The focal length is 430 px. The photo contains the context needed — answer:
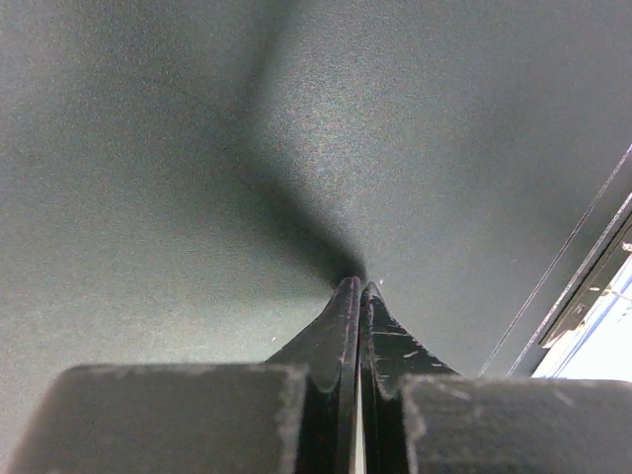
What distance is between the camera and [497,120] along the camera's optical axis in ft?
0.437

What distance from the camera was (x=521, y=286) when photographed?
186 mm

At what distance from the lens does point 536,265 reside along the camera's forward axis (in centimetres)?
18.1

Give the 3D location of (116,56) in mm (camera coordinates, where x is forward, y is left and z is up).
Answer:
(95, 42, 39)

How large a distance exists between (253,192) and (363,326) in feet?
0.158

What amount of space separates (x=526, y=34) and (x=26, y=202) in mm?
141

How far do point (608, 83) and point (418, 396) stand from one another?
15.8 centimetres

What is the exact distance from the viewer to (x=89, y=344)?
0.132 m

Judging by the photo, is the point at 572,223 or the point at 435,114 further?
the point at 572,223

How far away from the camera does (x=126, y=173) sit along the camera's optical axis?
108mm

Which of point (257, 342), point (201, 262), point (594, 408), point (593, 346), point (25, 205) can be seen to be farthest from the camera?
point (593, 346)

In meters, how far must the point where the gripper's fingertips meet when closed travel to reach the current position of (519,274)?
0.082

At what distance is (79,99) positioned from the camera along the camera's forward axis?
98 millimetres

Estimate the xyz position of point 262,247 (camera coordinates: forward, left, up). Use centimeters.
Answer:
(13.1, 1.6, -0.3)

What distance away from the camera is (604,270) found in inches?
7.63

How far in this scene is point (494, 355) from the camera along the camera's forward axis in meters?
0.210

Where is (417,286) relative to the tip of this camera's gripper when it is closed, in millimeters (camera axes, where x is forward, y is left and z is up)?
(14, -25, 0)

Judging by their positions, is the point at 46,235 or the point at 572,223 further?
the point at 572,223

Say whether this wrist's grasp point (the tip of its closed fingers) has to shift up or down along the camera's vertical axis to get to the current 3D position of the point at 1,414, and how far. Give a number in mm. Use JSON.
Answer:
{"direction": "down", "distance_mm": 34}

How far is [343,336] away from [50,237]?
0.077 m

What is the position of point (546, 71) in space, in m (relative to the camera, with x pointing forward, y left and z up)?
(0.129, -0.074, 0.053)

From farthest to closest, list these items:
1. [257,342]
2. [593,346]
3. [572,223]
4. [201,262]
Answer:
[593,346], [572,223], [257,342], [201,262]

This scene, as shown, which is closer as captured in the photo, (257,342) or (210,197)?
(210,197)

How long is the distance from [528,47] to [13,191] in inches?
5.61

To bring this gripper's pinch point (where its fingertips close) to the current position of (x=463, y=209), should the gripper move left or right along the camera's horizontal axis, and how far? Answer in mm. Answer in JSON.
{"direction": "right", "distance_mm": 38}

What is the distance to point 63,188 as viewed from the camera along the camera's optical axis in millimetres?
106

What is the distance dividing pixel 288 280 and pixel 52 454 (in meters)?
0.110
